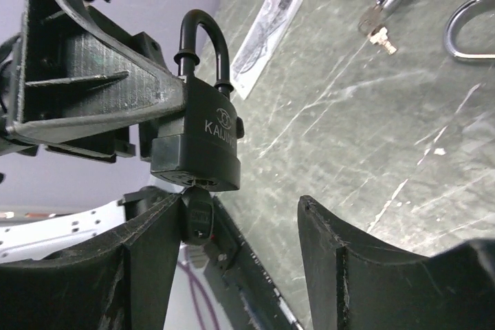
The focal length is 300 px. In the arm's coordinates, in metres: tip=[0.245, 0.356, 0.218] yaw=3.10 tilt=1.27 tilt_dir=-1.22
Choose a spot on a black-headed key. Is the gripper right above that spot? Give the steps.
Black-headed key: pixel (197, 216)
Spot straight below the gripper: (420, 213)
Error right in the picture ≈ -0.009 m
Error up in the picture ≈ -0.008 m
Picture right, in the arm's axes = (cos(yaw), sin(yaw)) = (cos(3.10), sin(3.10)) = (-0.999, 0.042)
Picture up, in the arm's axes = (-sin(yaw), cos(yaw)) = (-0.042, -0.999)
Move = error right * picture right + error up * picture up = -0.009 * (-0.999, 0.042) + (-0.008) * (-0.042, -0.999) = (0.009, 0.008) m
Goal = tip + move = (0.245, 0.356) + (0.009, 0.008) = (0.254, 0.364) m
Distance to move = sqrt(0.009^2 + 0.008^2) = 0.012 m
Lined up (within 0.02 m)? 0.012 < 0.02, so yes
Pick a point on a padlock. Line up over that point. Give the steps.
Padlock: pixel (197, 152)
Spot straight below the gripper: (420, 213)
Error right in the picture ≈ 0.003 m
Error up in the picture ≈ 0.020 m
Picture right, in the arm's axes = (cos(yaw), sin(yaw)) = (cos(3.10), sin(3.10)) = (-0.999, 0.042)
Picture up, in the arm's axes = (-sin(yaw), cos(yaw)) = (-0.042, -0.999)
Move = error right * picture right + error up * picture up = 0.003 * (-0.999, 0.042) + 0.020 * (-0.042, -0.999) = (-0.004, -0.020) m
Goal = tip + move = (0.245, 0.356) + (-0.004, -0.020) = (0.241, 0.336) m
Distance to move = sqrt((-0.004)^2 + (-0.020)^2) = 0.02040 m
Already lined up (within 0.02 m)? 0.02040 >= 0.02, so no
